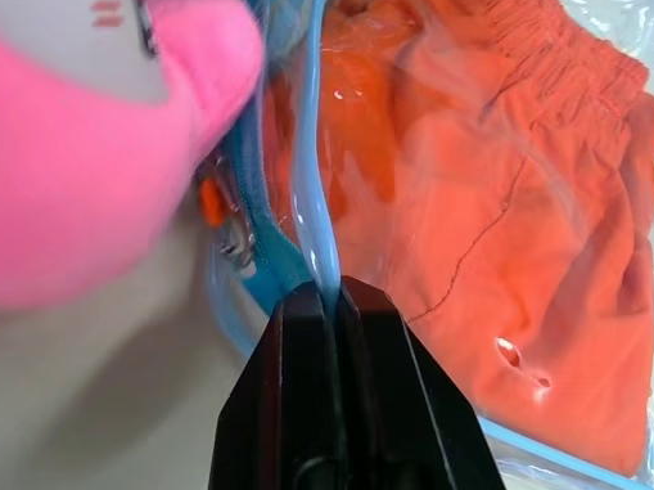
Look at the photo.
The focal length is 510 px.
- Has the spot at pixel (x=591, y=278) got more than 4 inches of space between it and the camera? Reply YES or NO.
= YES
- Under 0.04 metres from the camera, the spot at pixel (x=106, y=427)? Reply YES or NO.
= NO
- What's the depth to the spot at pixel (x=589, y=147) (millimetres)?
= 188
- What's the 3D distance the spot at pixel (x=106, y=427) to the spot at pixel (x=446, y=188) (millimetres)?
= 103
